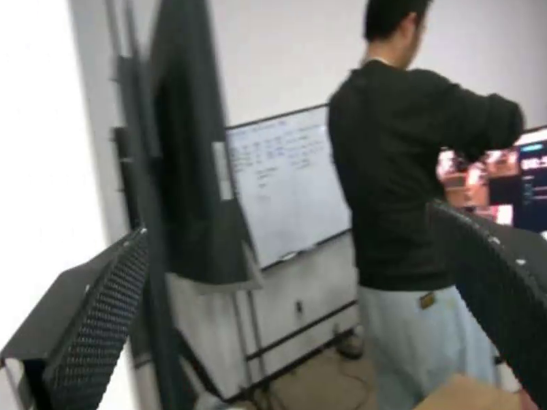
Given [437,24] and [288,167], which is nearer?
[288,167]

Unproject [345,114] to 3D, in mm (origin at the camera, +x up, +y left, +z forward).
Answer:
(218, -230, 1072)

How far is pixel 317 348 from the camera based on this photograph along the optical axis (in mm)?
2925

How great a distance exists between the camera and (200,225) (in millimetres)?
625

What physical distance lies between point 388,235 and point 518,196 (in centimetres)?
79.8

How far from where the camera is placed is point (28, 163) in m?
0.465

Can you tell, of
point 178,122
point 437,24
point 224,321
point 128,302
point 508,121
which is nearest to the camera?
point 128,302

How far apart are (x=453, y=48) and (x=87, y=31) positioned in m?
3.252

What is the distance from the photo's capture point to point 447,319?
0.991m

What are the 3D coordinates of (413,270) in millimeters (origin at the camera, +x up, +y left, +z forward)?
(-146, -416, 1014)

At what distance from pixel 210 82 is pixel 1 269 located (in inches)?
14.66

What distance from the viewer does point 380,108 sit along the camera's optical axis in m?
0.997

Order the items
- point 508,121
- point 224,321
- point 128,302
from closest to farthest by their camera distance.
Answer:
1. point 128,302
2. point 508,121
3. point 224,321

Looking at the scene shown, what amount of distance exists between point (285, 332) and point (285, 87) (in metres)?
1.536

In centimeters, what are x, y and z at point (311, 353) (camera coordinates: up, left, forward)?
(-96.4, -32.5, 290.7)

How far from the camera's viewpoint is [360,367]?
2590 millimetres

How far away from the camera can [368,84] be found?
1.020m

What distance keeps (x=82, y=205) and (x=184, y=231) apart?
0.218 metres

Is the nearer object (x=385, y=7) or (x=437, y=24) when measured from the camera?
(x=385, y=7)

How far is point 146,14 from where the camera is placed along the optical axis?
2.339m

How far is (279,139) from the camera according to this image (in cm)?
262.4

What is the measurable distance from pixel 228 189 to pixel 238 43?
2.250m

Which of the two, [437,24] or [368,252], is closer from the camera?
[368,252]
